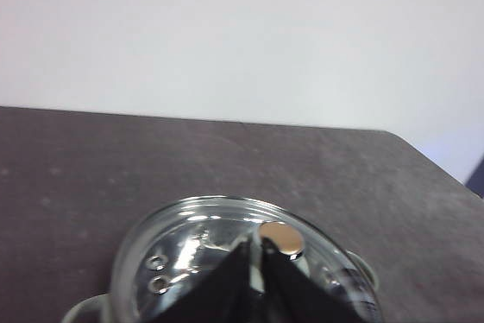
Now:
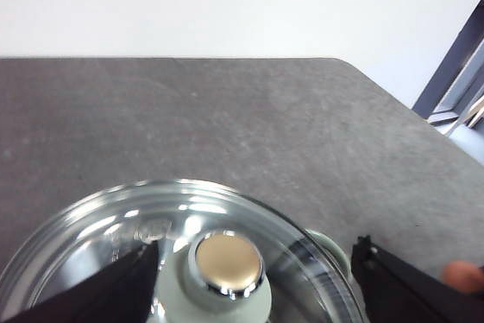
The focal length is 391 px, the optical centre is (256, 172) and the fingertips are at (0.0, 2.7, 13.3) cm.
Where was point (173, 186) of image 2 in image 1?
[242, 203]
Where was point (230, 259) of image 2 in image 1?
[281, 237]
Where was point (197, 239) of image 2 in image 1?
[259, 224]
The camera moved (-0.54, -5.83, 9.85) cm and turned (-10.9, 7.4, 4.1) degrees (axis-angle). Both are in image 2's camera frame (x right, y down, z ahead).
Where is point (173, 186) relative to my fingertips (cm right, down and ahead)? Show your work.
Match in image 1: (242, 203)
Lens distortion: small
Without the rotation = (242, 203) rotated by (10.9, -7.4, -4.1) degrees = (190, 131)
Disparity in y = 131 - 186 = -55 px
Pixels from centre = 131 - 172 = -41 px
Depth = (focal length * move down - pixels from centre * move ahead) / disparity = (391 * (-5.83) - (-41) * 9.85) / (-55) = (-2279.53 - (-403.85)) / (-55) = -1875.68 / (-55) = 34.1 cm
Right of the camera = (x - centre x) * depth / focal length = (173 - 256) * 34.1 / 391 = -7.2 cm
Down from the camera = (y - centre y) * depth / focal length = (186 - 172) * 34.1 / 391 = 1.2 cm
Offset = (right, down, depth) - fingertips = (-7.2, 1.2, 34.1) - (0.0, 2.7, 13.3) = (-7.2, -1.5, 20.8) cm
Between the fingers? no
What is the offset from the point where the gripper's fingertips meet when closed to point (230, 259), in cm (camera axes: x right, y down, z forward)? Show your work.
Match in image 1: (281, 237)
Lens distortion: small
Without the rotation = (281, 237) rotated by (10.9, -7.4, -4.1) degrees = (232, 162)
Disparity in y = 162 - 259 = -97 px
Pixels from centre = 162 - 172 = -10 px
Depth = (focal length * move down - pixels from centre * move ahead) / disparity = (391 * (-5.83) - (-10) * 9.85) / (-97) = (-2279.53 - (-98.5)) / (-97) = -2181.03 / (-97) = 22.5 cm
Right of the camera = (x - centre x) * depth / focal length = (230 - 256) * 22.5 / 391 = -1.5 cm
Down from the camera = (y - centre y) * depth / focal length = (259 - 172) * 22.5 / 391 = 5.0 cm
Offset = (right, down, depth) - fingertips = (-1.5, 5.0, 22.5) - (0.0, 2.7, 13.3) = (-1.5, 2.3, 9.2) cm
Between the fingers? no
